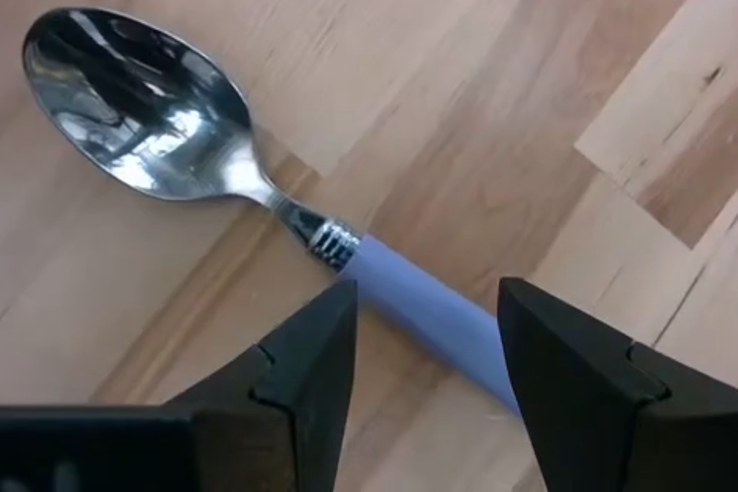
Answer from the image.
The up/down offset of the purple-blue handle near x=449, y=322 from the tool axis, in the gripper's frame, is 11 mm down.
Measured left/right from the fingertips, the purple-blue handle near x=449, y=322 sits 5 mm right.
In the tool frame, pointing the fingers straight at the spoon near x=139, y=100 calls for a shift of 66 mm left and 41 mm up.
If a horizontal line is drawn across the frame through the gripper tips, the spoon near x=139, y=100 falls above it.
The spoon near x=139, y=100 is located 80 mm from the end effector's fingertips.
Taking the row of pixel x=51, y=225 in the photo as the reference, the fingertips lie below it.
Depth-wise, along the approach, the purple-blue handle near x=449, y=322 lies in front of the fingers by 10 mm.
